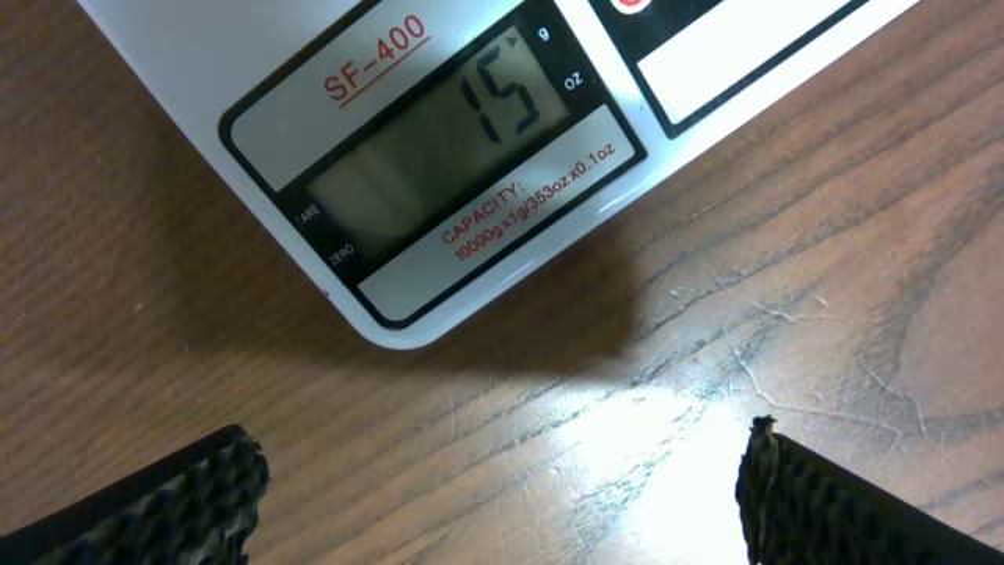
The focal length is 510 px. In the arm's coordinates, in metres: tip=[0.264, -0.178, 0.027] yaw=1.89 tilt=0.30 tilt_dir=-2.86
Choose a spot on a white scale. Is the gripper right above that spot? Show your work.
White scale: pixel (430, 132)
Where the gripper would land: (499, 390)
Error right in the image ≈ -0.014 m
Error up in the image ≈ 0.062 m
Image right, in the arm's axes = (cos(yaw), sin(yaw)) = (cos(1.89), sin(1.89)) = (-0.314, 0.949)
Image up, in the arm's axes = (-sin(yaw), cos(yaw)) = (-0.949, -0.314)
Move = error right × image right + error up × image up = -0.014 × (-0.314, 0.949) + 0.062 × (-0.949, -0.314) = (-0.054, -0.033) m
Goal = tip + move = (0.264, -0.178) + (-0.054, -0.033) = (0.210, -0.211) m
Distance to move = √((-0.054)² + (-0.033)²) = 0.063 m
Lined up (within 0.02 m)? 0.063 ≥ 0.02, so no
